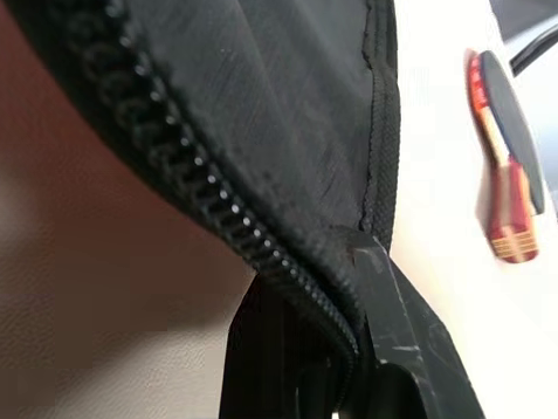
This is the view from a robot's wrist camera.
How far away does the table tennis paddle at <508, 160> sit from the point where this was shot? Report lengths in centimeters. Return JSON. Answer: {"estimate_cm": 33.5}
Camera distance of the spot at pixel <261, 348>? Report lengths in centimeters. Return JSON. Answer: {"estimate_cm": 6.2}
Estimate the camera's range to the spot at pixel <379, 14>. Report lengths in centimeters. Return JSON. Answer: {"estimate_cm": 20.7}
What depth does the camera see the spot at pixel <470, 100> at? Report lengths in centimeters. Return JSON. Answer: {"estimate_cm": 34.2}
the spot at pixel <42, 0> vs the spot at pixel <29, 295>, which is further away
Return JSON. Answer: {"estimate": "spot at pixel <29, 295>"}
